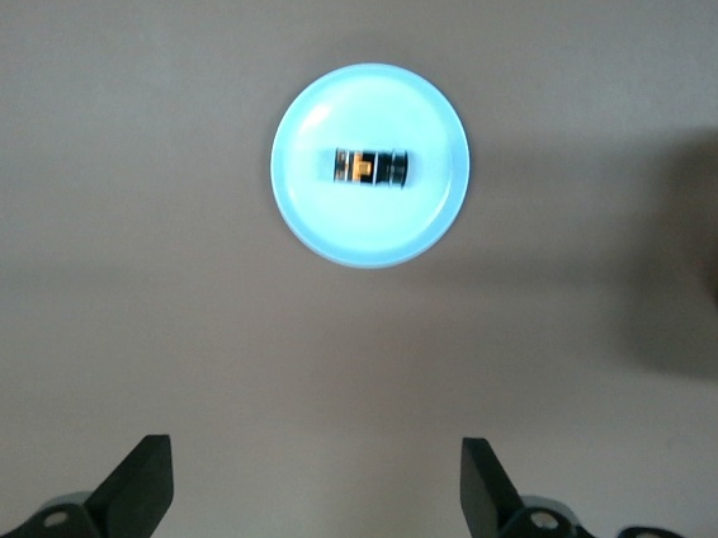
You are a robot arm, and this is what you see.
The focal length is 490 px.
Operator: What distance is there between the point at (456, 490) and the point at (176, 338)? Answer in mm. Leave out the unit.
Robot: 370
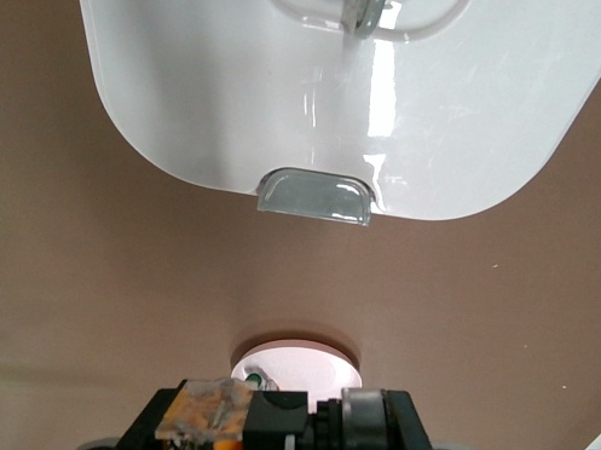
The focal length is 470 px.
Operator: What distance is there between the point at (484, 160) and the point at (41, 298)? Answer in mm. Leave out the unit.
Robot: 541
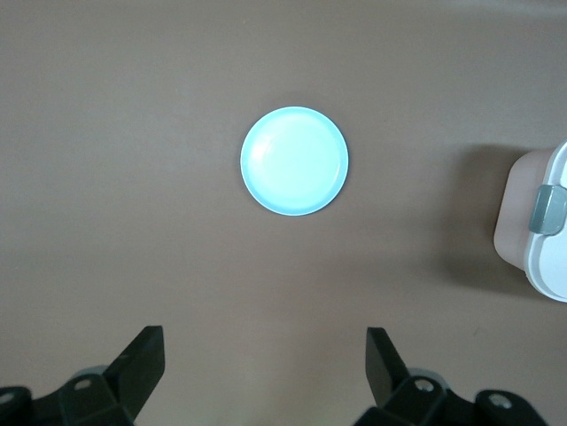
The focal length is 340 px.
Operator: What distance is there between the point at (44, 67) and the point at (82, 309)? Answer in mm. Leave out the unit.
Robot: 451
